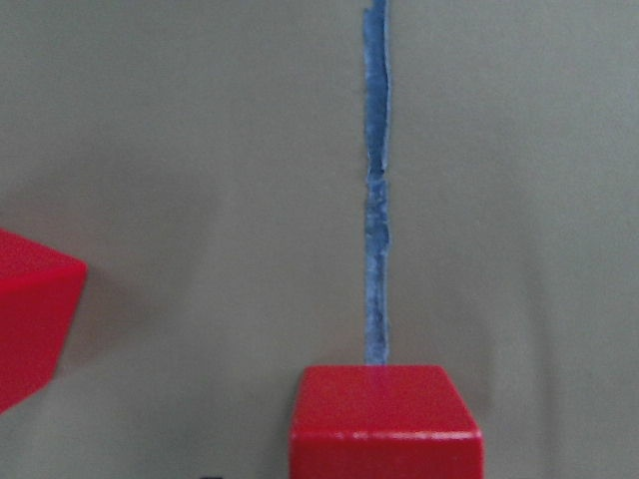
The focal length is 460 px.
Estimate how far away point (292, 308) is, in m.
0.167
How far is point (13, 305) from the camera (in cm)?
13.2
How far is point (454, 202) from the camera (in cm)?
16.2
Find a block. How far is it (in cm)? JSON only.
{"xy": [366, 421], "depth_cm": 11.8}
